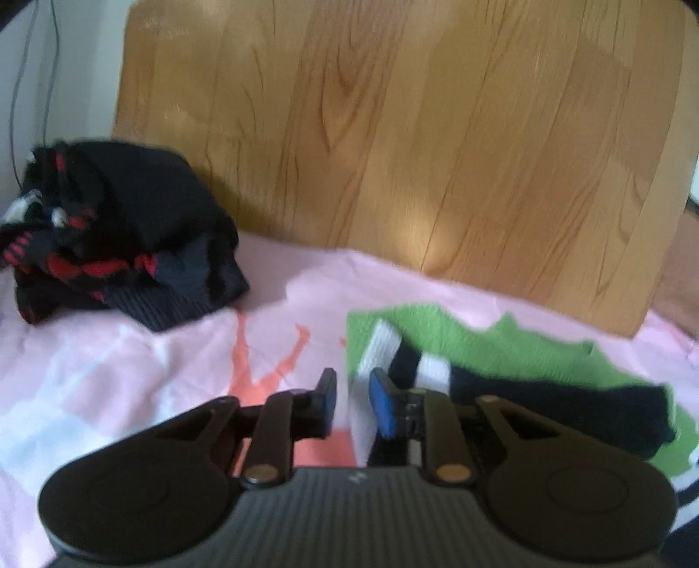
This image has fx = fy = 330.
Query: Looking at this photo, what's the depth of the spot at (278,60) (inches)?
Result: It's about 10.0 inches away.
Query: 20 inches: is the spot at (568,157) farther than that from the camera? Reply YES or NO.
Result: NO
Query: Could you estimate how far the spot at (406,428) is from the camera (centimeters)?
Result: I'd say 10.3 centimeters.
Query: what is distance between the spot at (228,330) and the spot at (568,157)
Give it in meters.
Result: 0.384 meters
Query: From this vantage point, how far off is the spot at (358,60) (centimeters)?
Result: Depth: 25.5 centimeters.
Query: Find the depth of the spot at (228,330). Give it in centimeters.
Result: Around 20.7 centimeters.
